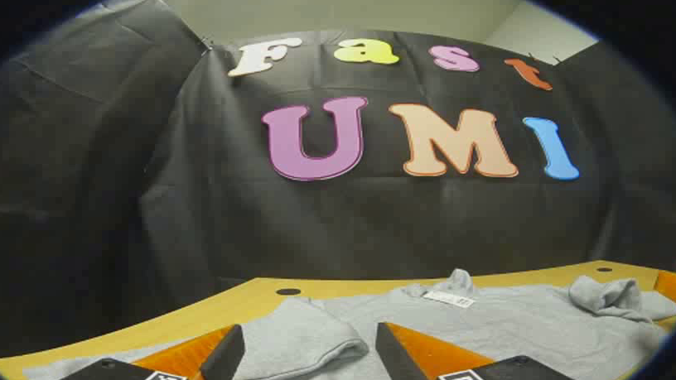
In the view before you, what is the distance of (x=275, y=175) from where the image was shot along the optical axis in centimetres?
72.5

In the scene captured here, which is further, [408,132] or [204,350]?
[408,132]

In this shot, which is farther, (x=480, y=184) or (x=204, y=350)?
(x=480, y=184)

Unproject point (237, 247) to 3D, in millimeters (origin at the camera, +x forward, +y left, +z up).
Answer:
(697, 287, -180)

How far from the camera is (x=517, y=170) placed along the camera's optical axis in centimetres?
64.4

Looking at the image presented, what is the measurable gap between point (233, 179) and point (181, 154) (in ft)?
0.672

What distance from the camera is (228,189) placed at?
72.2 cm

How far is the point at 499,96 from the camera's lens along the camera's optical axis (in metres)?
0.711

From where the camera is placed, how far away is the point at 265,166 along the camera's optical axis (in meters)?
0.730

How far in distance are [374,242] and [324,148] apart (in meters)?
0.318

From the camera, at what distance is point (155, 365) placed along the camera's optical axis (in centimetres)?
6.0

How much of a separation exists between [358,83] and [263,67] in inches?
12.73

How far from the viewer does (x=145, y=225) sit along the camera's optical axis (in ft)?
2.157

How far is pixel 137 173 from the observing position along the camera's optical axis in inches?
24.49

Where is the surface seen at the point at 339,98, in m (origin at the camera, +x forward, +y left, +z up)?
(0.752, -0.008, 0.315)

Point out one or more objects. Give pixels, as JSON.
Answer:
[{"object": "grey sweatshirt", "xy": [446, 331]}]

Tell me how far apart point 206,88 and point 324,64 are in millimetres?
405
